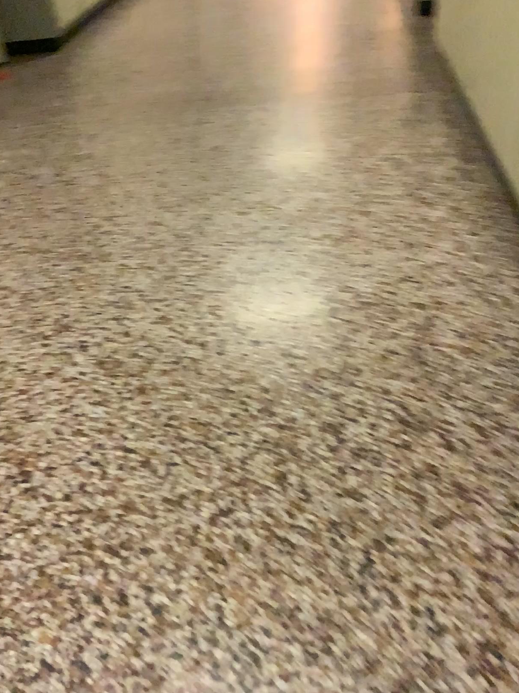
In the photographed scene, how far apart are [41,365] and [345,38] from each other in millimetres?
3775

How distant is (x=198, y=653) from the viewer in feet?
4.16

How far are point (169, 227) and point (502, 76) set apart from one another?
1.33 m

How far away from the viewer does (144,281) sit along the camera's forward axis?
2332mm

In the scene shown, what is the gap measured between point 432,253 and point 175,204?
1.08 meters

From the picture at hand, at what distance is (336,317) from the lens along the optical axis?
209cm

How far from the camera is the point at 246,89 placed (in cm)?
405

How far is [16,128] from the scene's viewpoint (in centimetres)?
378

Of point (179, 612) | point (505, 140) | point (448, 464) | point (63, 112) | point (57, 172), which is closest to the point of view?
point (179, 612)

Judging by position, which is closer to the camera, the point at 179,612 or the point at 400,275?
the point at 179,612

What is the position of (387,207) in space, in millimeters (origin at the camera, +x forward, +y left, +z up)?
(2633, -494, 533)

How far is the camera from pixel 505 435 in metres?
1.63

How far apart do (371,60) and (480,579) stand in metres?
3.72

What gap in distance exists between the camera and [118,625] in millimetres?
1325

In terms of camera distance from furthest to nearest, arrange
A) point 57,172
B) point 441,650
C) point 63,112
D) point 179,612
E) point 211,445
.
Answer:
point 63,112, point 57,172, point 211,445, point 179,612, point 441,650

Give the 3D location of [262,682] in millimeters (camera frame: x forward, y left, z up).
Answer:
(1216, -5, -592)

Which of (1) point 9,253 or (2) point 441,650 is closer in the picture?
(2) point 441,650

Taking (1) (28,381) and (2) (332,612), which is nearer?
(2) (332,612)

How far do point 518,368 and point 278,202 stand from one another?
129 centimetres

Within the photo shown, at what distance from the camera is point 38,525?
5.02 ft

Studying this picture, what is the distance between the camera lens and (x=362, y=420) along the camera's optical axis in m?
1.72

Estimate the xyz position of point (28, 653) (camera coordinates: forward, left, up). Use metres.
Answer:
(1.29, 0.44, -0.58)

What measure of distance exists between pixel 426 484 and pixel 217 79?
3.43 metres
